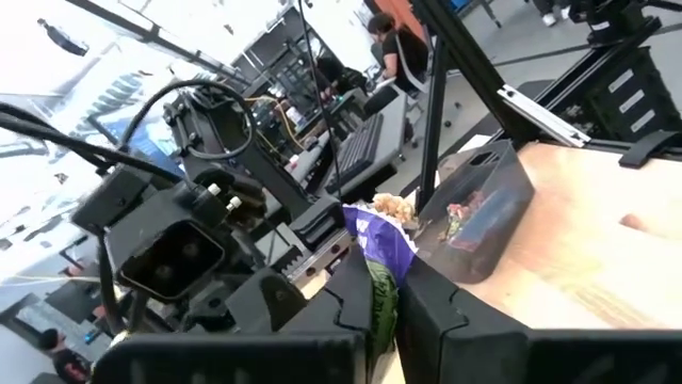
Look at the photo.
Distance from camera: which is greater, pixel <579, 203> or pixel <6, 236>? Tell me briefly.
Probably pixel <6, 236>.

Distance from camera: which is greater, pixel <632, 283> or pixel <223, 162>? Tell me briefly.
Probably pixel <223, 162>.

Distance from camera: which is greater, pixel <97, 205> or pixel <463, 252>? Tell me briefly.
Probably pixel <463, 252>.

From the viewpoint of this shot, is pixel <88, 27> under 6000 mm away?
Yes

Please estimate how far pixel <632, 283> lies from pixel <463, 252>. Tell me briefly.
roughly 157 mm

